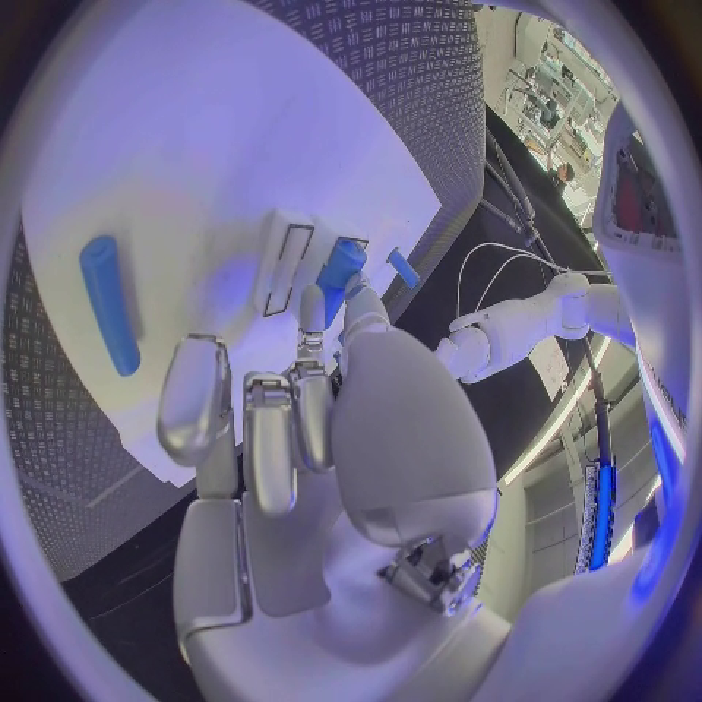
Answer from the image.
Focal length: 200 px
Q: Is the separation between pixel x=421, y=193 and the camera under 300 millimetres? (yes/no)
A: Yes.
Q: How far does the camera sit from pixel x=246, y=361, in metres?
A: Looks like 0.16 metres.
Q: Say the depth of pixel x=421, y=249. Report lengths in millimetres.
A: Around 350 millimetres.
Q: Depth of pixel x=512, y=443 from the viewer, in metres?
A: Roughly 0.82 metres.
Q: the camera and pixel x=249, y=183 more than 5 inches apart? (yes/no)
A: No.
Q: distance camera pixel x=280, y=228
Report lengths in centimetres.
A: 9 centimetres, roughly.
